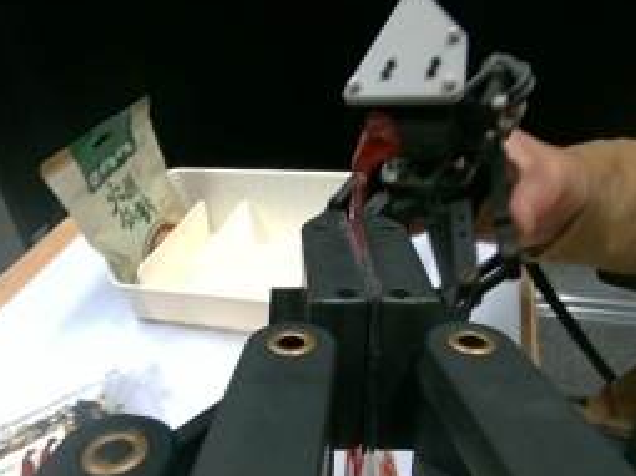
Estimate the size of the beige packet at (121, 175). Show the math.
True span ≈ 12.1 cm
Opposite edges: (90, 130), (164, 236)
Apparent span = sqrt((164 - 90)^2 + (236 - 130)^2) = 129 px
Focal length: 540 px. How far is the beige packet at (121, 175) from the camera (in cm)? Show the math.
Distance from the camera = focal length * true span / apparent span = 540 * 12.1 / 129 = 50.7 cm
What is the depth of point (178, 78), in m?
1.180
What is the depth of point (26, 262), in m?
0.661
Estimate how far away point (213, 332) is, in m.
0.493
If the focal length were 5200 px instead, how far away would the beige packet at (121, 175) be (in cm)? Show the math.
Distance from the camera = focal length * true span / apparent span = 5200 * 12.1 / 129 = 487.8 cm
